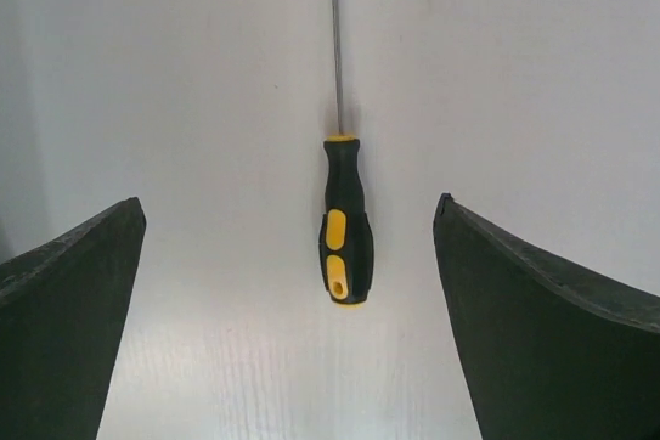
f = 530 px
The vertical direction in the picture that takes the screwdriver located at [347, 237] to the thin shaft located at [336, 72] is up.
The gripper backs away from the thin shaft located at [336, 72] by moving to the left.
Sideways direction for the screwdriver located at [347, 237] to reach alignment with the gripper, in image terms: left.
